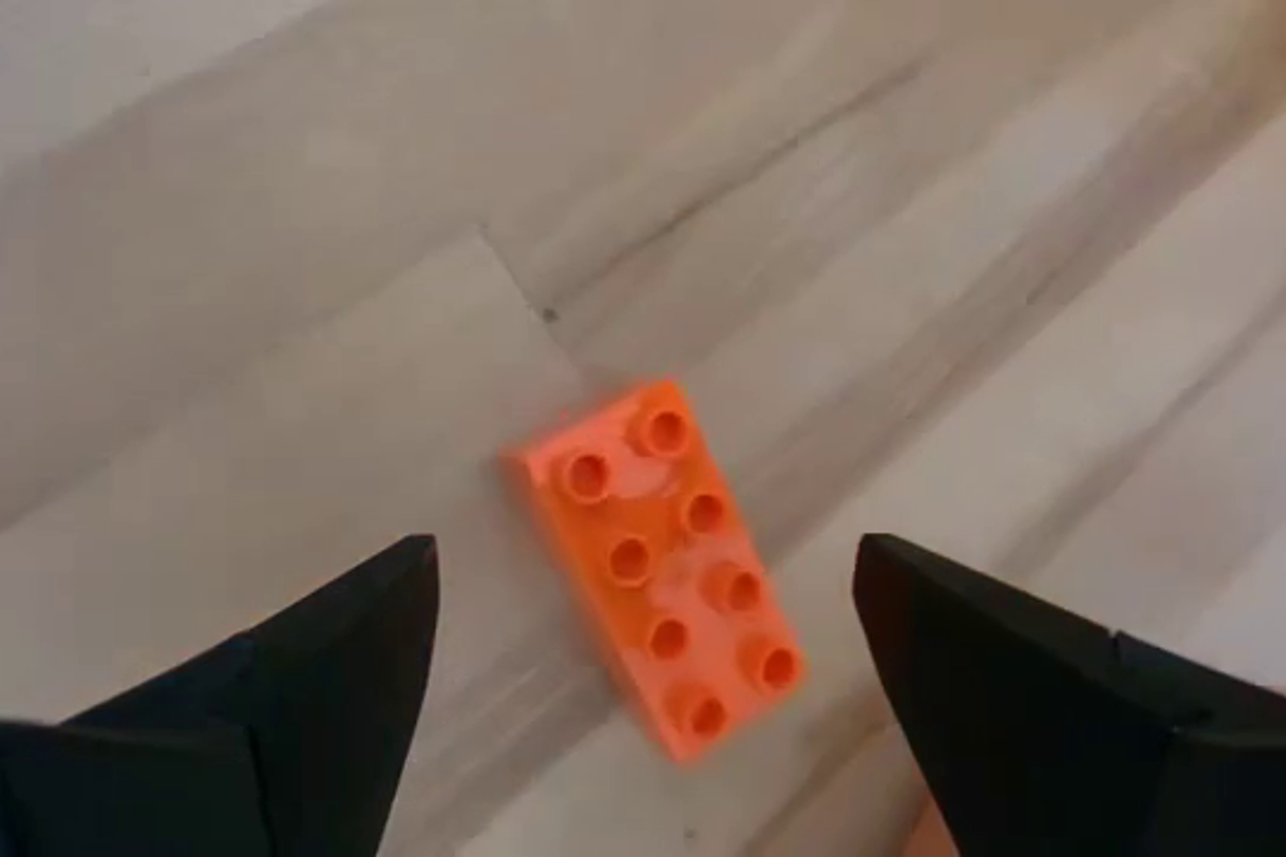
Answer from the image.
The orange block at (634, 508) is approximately 32 mm in width.
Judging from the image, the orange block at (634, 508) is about 64 mm long.
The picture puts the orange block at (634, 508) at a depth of 137 mm.
